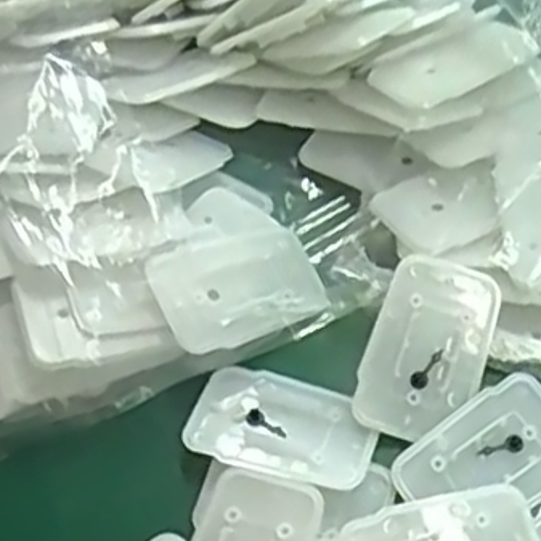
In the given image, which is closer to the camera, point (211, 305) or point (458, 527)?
point (458, 527)

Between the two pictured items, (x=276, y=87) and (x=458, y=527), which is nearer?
(x=458, y=527)

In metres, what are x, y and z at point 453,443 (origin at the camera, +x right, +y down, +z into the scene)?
(0.068, 0.064, 0.341)

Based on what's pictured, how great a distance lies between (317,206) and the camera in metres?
0.414

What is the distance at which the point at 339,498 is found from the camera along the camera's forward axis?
33.1 cm

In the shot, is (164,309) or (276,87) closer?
(164,309)

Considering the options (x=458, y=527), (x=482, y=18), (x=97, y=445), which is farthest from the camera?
(x=482, y=18)

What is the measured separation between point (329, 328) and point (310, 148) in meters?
0.087

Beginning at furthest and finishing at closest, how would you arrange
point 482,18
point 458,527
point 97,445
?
1. point 482,18
2. point 97,445
3. point 458,527

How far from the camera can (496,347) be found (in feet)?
1.152

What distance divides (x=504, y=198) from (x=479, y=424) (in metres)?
0.087

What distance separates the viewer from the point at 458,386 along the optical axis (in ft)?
1.144

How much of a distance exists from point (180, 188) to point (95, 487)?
0.122 meters

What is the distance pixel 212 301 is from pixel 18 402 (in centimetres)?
8.1

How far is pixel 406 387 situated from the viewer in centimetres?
34.9

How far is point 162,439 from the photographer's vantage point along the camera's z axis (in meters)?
0.351

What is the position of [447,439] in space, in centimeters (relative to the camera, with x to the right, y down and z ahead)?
(6.5, 6.3, 34.1)

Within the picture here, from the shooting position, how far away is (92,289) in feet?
1.166

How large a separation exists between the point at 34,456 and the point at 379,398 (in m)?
0.132

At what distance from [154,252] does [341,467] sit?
0.355ft

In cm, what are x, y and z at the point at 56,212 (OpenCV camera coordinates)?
(-8.0, -2.1, 36.5)

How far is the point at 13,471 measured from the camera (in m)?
0.357

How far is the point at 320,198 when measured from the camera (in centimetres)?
41.5
